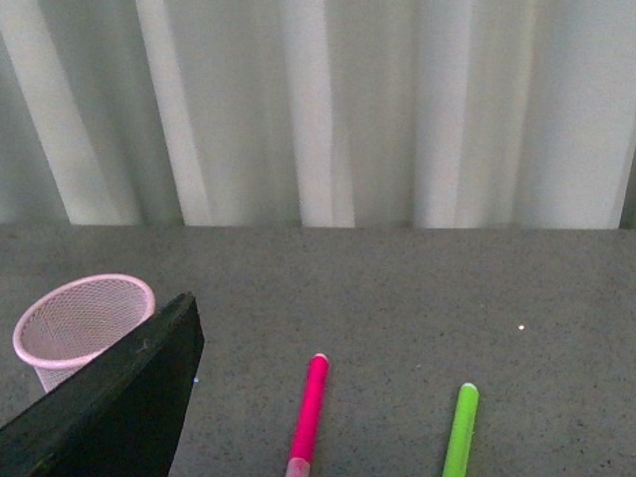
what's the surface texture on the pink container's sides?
fine mesh
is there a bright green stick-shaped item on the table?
yes, there is
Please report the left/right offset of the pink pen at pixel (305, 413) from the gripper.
Something like 2.3 inches left.
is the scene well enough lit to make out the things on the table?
Yes, the light is soft and even enough to see them clearly.
